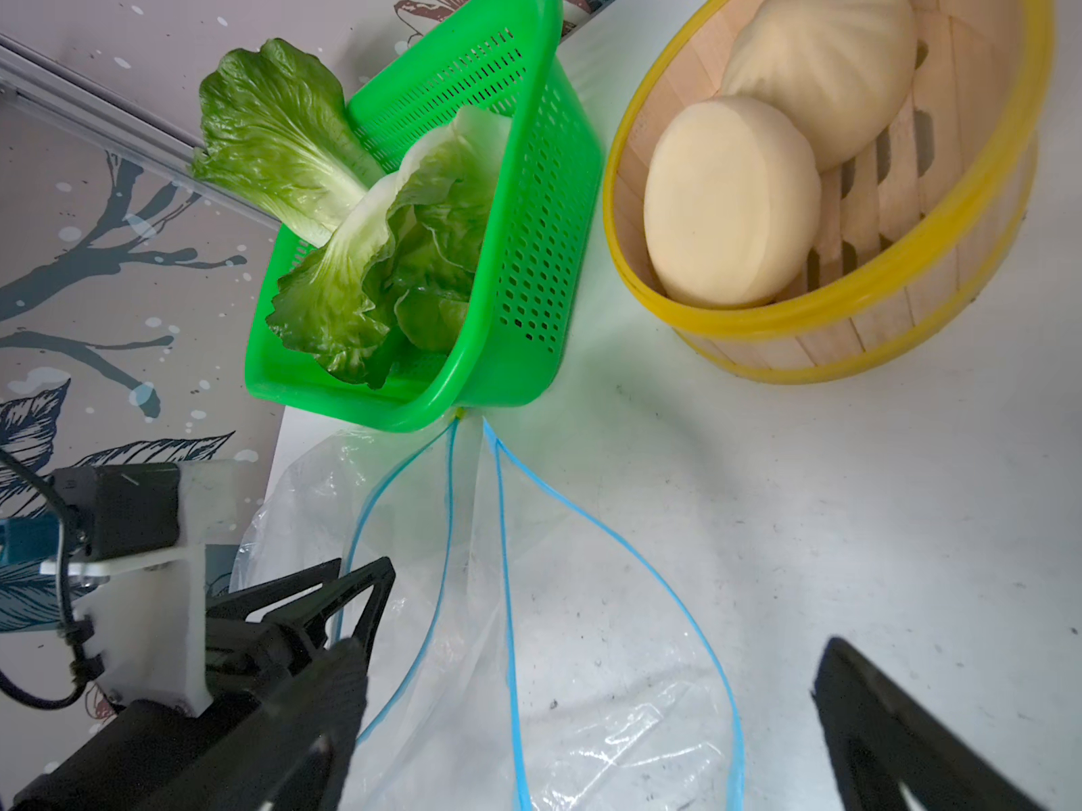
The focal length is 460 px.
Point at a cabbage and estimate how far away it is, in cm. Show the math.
Location: (284, 153)
Endpoints: (250, 201), (326, 68)
Span in pixels = sqrt((326 - 250)**2 + (201 - 68)**2) = 153 px
Physical span ~ 13.2 cm
Distance = focal length * physical span / span in pixels = 460 * 13.2 / 153 = 39.7 cm
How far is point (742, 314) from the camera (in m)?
0.167
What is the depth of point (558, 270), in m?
0.293
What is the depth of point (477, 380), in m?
0.252
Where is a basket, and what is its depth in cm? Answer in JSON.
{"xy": [487, 63], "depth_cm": 33.7}
